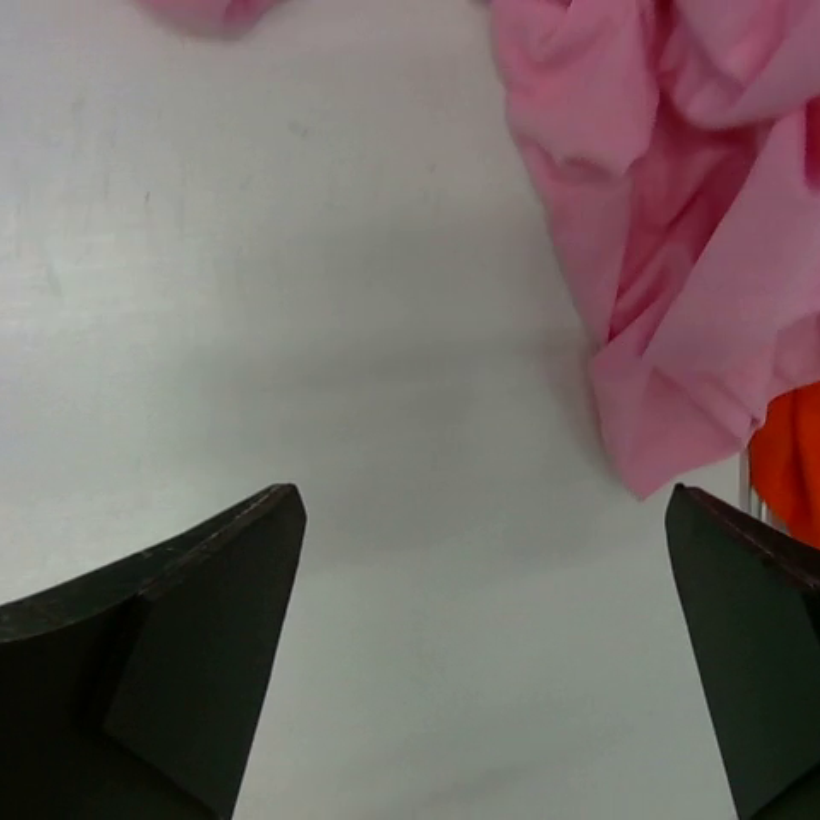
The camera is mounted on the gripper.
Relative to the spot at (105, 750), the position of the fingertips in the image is higher.
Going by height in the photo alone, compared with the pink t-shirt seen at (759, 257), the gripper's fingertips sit lower.
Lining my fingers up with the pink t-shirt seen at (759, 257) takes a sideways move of 8 cm to the right.
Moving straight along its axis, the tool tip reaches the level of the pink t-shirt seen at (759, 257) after 8 cm.
